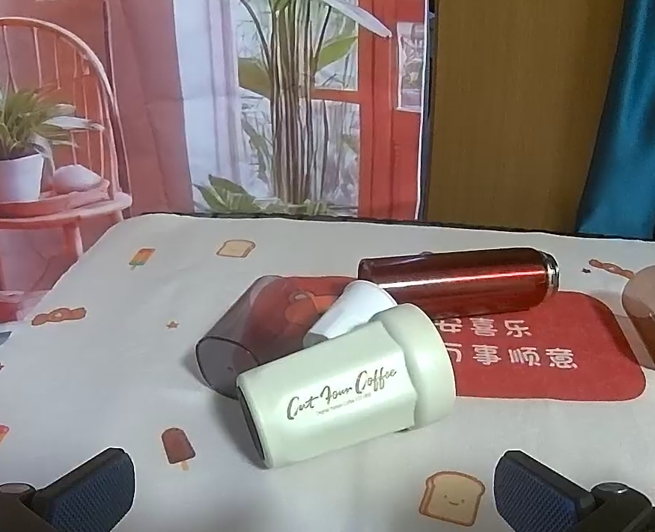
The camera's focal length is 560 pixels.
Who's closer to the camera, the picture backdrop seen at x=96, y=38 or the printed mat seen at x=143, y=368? the printed mat
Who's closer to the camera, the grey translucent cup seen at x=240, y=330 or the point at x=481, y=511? the point at x=481, y=511
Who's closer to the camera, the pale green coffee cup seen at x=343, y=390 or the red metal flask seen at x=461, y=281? the pale green coffee cup
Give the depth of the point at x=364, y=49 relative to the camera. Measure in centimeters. roughly 82.6 centimeters
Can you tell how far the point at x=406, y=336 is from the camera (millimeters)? roughly 369 millimeters
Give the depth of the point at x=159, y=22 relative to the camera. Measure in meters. roughly 0.779 meters
